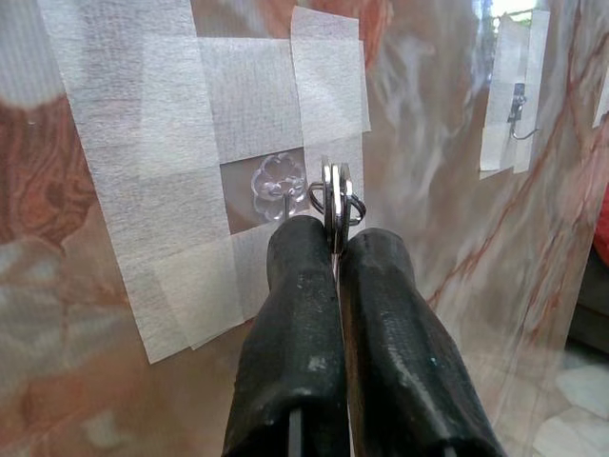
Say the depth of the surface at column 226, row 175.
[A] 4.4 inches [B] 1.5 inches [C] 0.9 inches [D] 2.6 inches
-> A
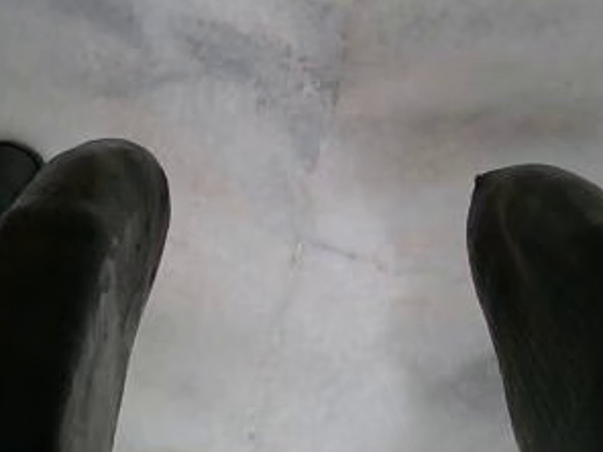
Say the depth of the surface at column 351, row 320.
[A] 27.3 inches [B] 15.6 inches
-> A
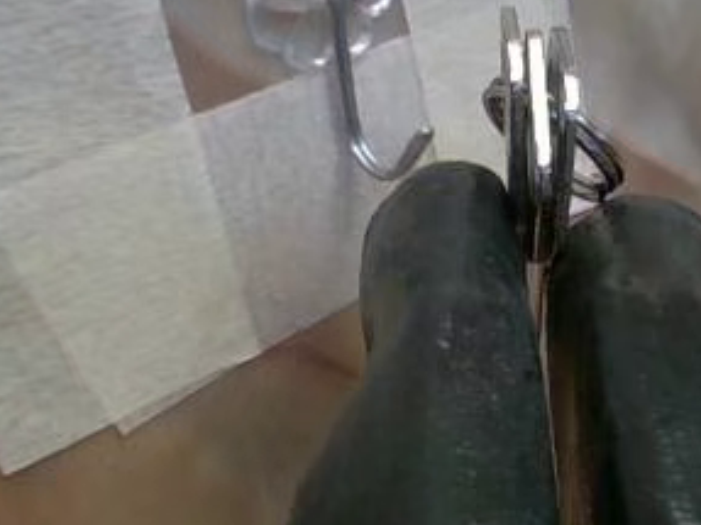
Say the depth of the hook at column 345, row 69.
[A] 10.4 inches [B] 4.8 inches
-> B
